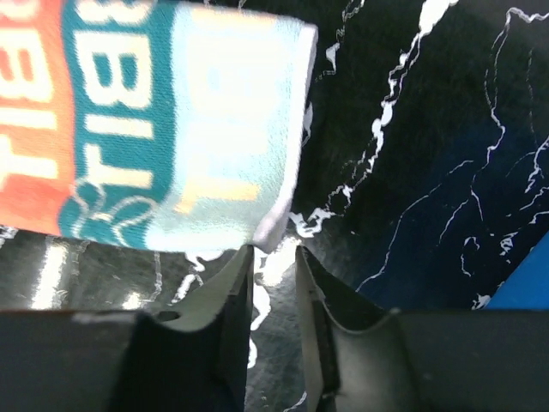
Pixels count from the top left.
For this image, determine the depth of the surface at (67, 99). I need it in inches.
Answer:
7.1
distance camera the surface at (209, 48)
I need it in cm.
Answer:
15.9
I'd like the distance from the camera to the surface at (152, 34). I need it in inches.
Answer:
6.4
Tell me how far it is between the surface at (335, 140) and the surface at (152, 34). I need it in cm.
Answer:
10.5
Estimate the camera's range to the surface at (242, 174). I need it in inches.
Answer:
6.9
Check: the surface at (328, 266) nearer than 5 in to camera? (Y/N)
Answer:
N
